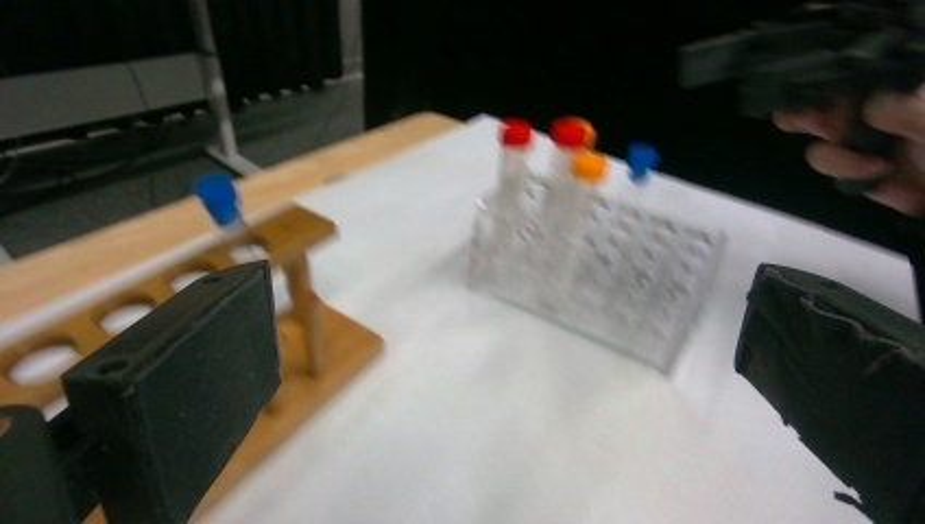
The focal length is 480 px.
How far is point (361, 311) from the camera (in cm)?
33.1
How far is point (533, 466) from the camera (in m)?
0.250
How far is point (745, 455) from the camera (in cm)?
26.6
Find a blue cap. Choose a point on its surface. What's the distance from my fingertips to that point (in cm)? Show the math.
Where the fingertips would meet: at (502, 294), depth ≈ 11.4 cm
Blue cap: at (212, 186), depth ≈ 21.0 cm
Forward = object depth - fingertip depth = 21.0 - 11.4 = 9.6 cm
Right of the fingertips ≈ -12.1 cm
Down from the fingertips ≈ -4.1 cm
Distance = sqrt(forward^2 + right^2 + down^2) = sqrt(9.6^2 + (-12.1)^2 + (-4.1)^2) = 16.0 cm
